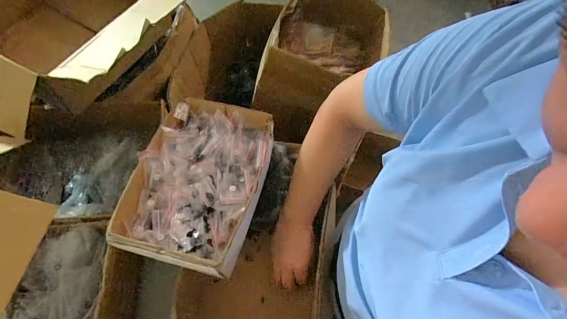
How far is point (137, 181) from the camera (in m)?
0.44
